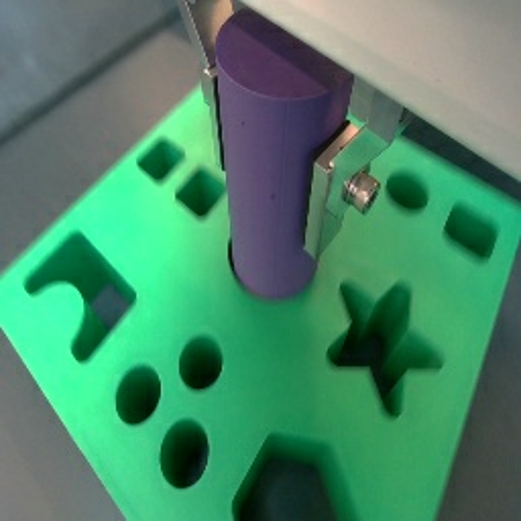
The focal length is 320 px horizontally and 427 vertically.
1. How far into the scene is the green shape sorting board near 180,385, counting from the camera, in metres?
0.152 metres
